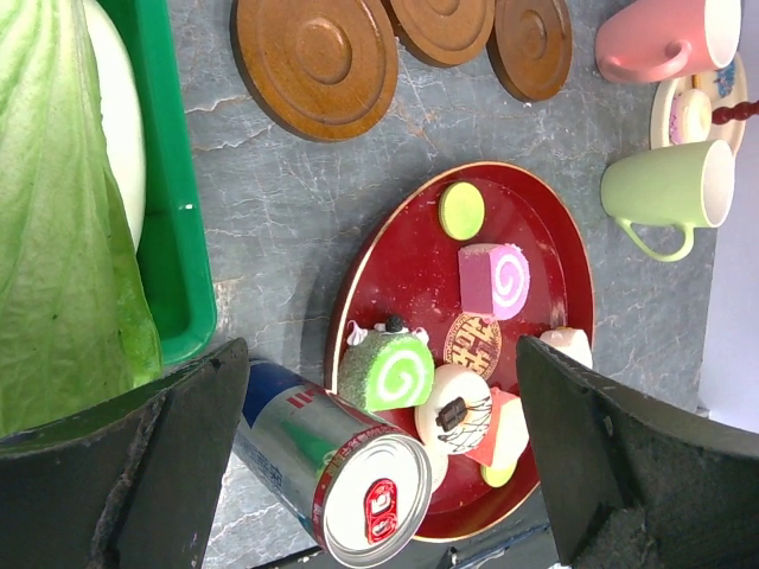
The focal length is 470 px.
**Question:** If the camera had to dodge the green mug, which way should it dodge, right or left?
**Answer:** left

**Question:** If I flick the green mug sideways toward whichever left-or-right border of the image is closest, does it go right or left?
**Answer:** right

